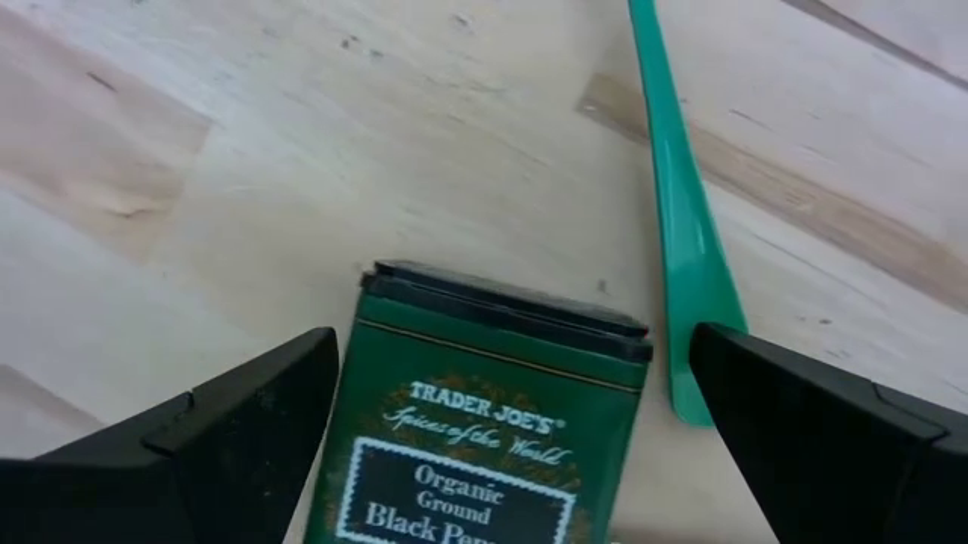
To center on the green pepper tin at (477, 416), the arm must translate left.
To grasp the green-handled spoon at (682, 272), the jaws have to slide right.
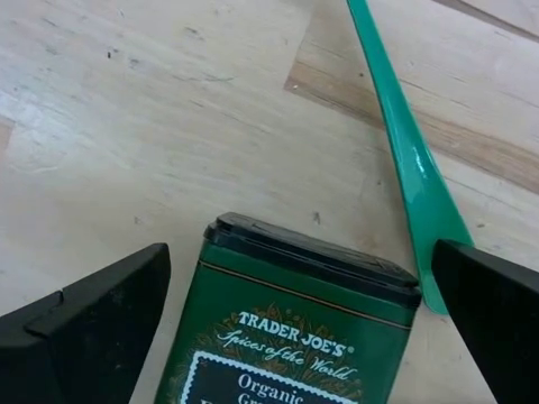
To center on the green spoon at (411, 168), the arm must translate right.
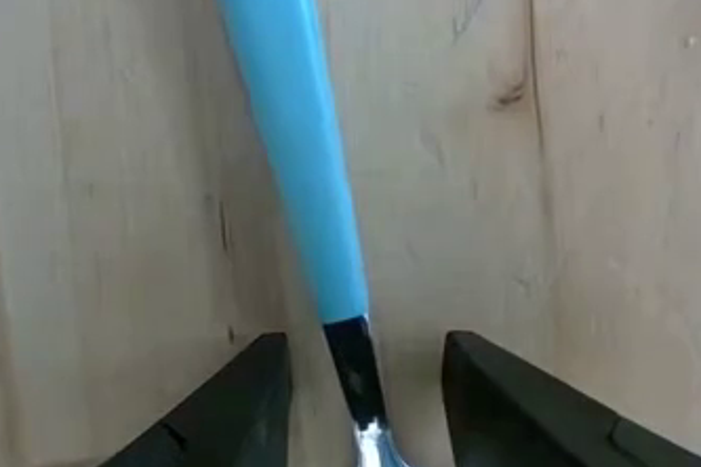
To center on the blue-handled spoon at (285, 112), the arm must translate left.
